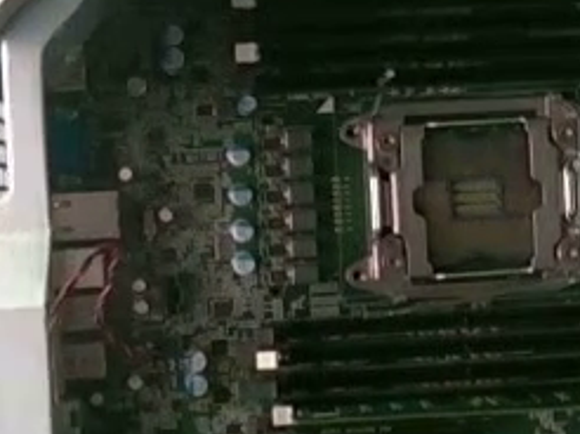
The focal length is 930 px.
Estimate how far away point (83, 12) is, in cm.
24.4
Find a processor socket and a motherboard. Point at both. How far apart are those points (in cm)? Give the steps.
Processor socket: at (477, 182), depth ≈ 35.8 cm
Motherboard: at (442, 262), depth ≈ 35.8 cm
Gap across the image ≈ 3.4 cm
Depth gap = 35.8 - 35.8 = 0.0 cm
Total distance = √(gap across the image² + depth gap²) = √(3.4² + 0.0²) = 3.4 cm
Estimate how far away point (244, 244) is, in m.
0.357
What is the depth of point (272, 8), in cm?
34.8
